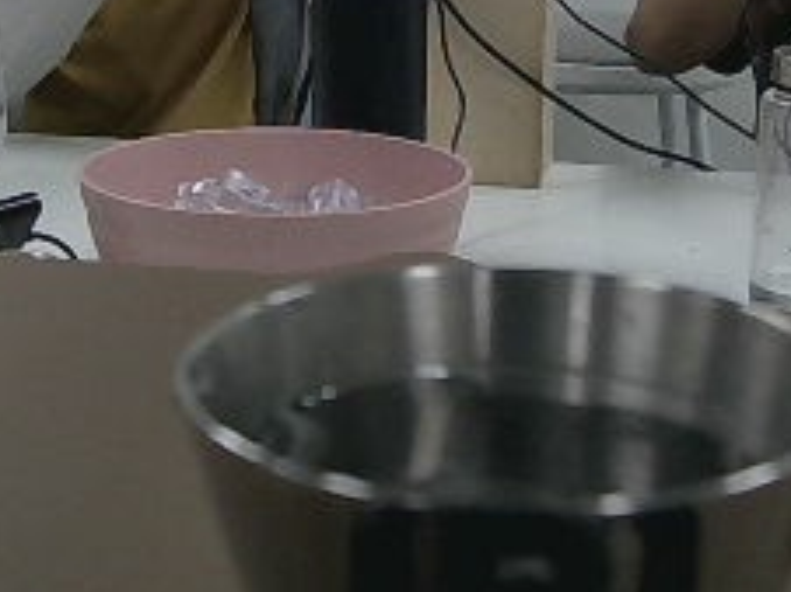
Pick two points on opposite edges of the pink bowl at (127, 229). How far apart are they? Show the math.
True span ≈ 18.0 cm
Edge pixels: (82, 199), (467, 199)
Span in the image = 467 - 82 = 385 px
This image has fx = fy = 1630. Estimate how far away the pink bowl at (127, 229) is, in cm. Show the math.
Distance from the camera = focal length · true span / span in the image = 1630 · 18.0 / 385 = 76.2 cm
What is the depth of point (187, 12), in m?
1.439
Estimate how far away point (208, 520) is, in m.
0.402
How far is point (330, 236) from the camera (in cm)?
72.1
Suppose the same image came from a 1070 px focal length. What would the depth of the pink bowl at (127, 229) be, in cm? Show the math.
Distance from the camera = focal length · true span / span in the image = 1070 · 18.0 / 385 = 50.0 cm
